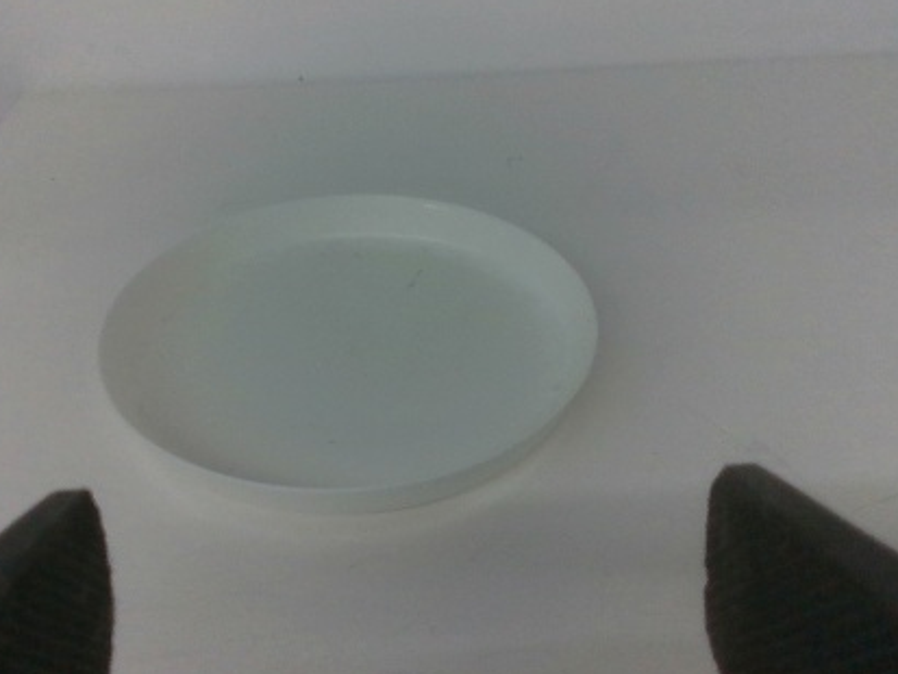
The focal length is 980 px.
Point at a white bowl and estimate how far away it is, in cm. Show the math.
Position in the image: (348, 346)
Edge pixels: (101, 353), (592, 353)
Size in pixels = 592 − 101 = 491 px
Physical size ≈ 18.2 cm
Depth = focal length × physical size / size in pixels = 980 × 18.2 / 491 = 36.3 cm
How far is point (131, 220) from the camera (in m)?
0.49
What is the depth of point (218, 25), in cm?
61.3
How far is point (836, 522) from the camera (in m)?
0.10
